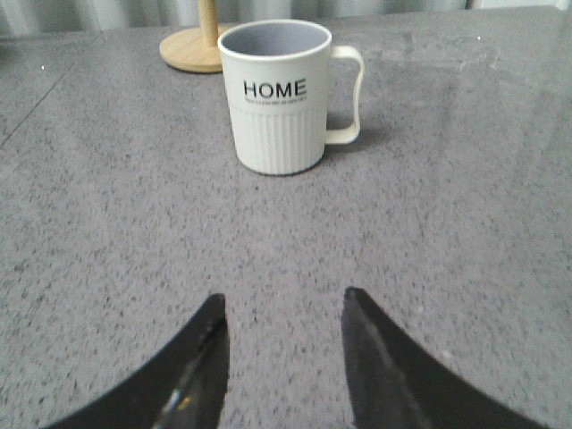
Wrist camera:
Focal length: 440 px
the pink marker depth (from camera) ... No pink marker visible.
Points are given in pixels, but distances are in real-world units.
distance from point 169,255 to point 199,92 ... 24.8 cm.
